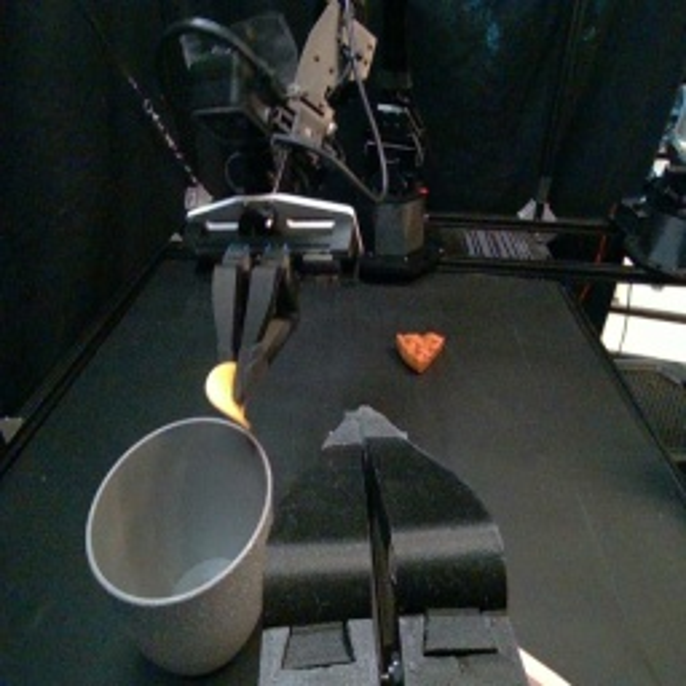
Where in the image can you see the cup?
<183, 526>
Depth to the point at <1, 395>, please. Give it in cm.
54 cm
Distance, the point at <633, 440> to the point at <596, 373> in cm?
10 cm
